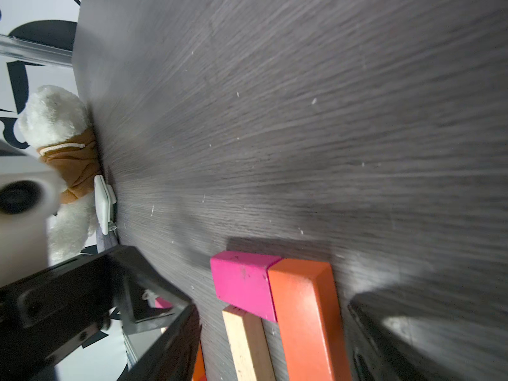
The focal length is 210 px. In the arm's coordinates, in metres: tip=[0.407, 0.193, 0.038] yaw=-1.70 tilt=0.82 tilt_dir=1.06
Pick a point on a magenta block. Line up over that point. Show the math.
Magenta block: pixel (243, 280)
Where the gripper would land: (288, 305)
Gap right in the picture ≈ -0.034 m
Gap up in the picture ≈ -0.003 m
Picture right, in the arm's axes = (cos(yaw), sin(yaw)) = (cos(-1.70), sin(-1.70)) = (-0.129, -0.992)
Picture up, in the arm's axes = (-sin(yaw), cos(yaw)) = (0.992, -0.129)
Move = gap right × picture right + gap up × picture up = -0.034 × (-0.129, -0.992) + (-0.003) × (0.992, -0.129) = (0.001, 0.034) m
Goal = tip + move = (0.407, 0.193) + (0.001, 0.034) = (0.408, 0.227) m
Distance to move = √(0.001² + 0.034²) = 0.034 m
Already lined up (within 0.02 m)? 0.034 ≥ 0.02, so no
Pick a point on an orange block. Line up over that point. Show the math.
Orange block: pixel (308, 317)
Where the gripper would land: (288, 305)
Gap right in the picture ≈ 0.012 m
Gap up in the picture ≈ 0.001 m
Picture right, in the arm's axes = (cos(yaw), sin(yaw)) = (cos(-1.70), sin(-1.70)) = (-0.129, -0.992)
Picture up, in the arm's axes = (-sin(yaw), cos(yaw)) = (0.992, -0.129)
Move = gap right × picture right + gap up × picture up = 0.012 × (-0.129, -0.992) + 0.001 × (0.992, -0.129) = (-0.001, -0.012) m
Goal = tip + move = (0.407, 0.193) + (-0.001, -0.012) = (0.406, 0.181) m
Distance to move = √((-0.001)² + (-0.012)²) = 0.012 m
Already lined up (within 0.02 m)? 0.012 < 0.02, so yes
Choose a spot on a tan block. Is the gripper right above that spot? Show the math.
Tan block: pixel (246, 346)
Where the gripper would land: (288, 305)
Gap right in the picture ≈ -0.034 m
Gap up in the picture ≈ -0.046 m
Picture right, in the arm's axes = (cos(yaw), sin(yaw)) = (cos(-1.70), sin(-1.70)) = (-0.129, -0.992)
Picture up, in the arm's axes = (-sin(yaw), cos(yaw)) = (0.992, -0.129)
Move = gap right × picture right + gap up × picture up = -0.034 × (-0.129, -0.992) + (-0.046) × (0.992, -0.129) = (-0.041, 0.040) m
Goal = tip + move = (0.407, 0.193) + (-0.041, 0.040) = (0.366, 0.233) m
Distance to move = √((-0.041)² + 0.040²) = 0.057 m
Lined up (within 0.02 m)? 0.057 ≥ 0.02, so no
